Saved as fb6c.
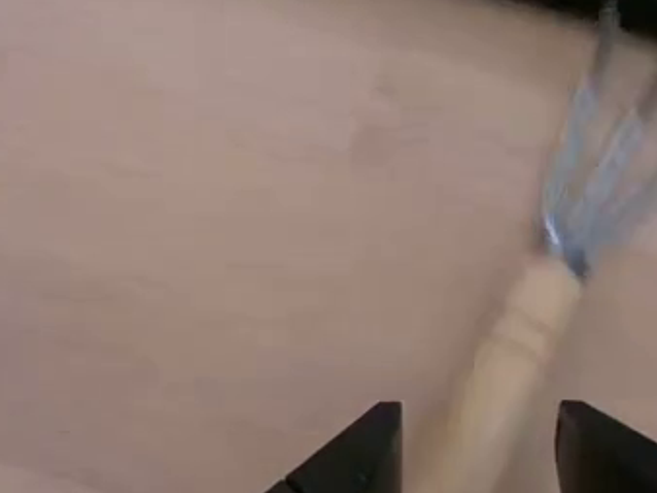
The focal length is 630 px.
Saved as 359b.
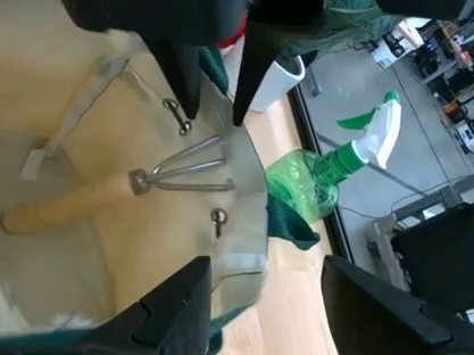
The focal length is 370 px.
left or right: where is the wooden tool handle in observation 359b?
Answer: Left.
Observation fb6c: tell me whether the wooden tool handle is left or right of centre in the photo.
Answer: Right.
